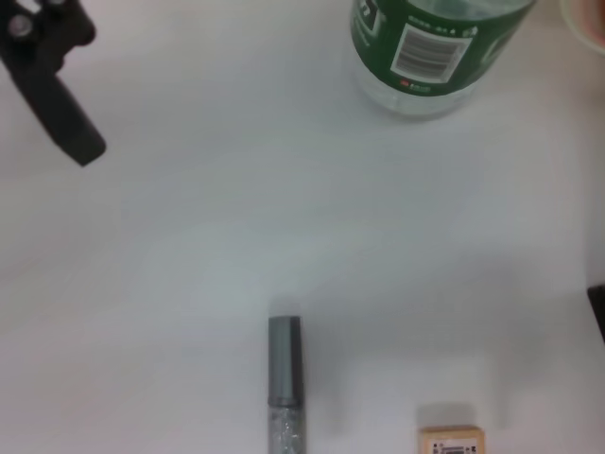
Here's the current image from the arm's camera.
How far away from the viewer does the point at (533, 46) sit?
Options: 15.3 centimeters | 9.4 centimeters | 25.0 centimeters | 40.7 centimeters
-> 25.0 centimeters
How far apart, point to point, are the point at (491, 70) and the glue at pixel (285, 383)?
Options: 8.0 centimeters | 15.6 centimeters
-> 15.6 centimeters
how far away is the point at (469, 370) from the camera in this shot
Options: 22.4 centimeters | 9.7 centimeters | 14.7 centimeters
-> 22.4 centimeters
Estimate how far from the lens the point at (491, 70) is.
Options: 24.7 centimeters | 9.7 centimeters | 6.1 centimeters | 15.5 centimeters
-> 24.7 centimeters
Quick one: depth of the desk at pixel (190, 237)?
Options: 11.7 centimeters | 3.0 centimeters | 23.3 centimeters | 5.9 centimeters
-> 23.3 centimeters
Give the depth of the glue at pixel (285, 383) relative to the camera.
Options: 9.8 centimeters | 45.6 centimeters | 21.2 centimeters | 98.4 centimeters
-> 21.2 centimeters
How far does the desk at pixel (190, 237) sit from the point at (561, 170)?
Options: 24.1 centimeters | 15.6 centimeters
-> 15.6 centimeters
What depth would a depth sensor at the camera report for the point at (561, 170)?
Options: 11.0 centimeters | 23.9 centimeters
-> 23.9 centimeters
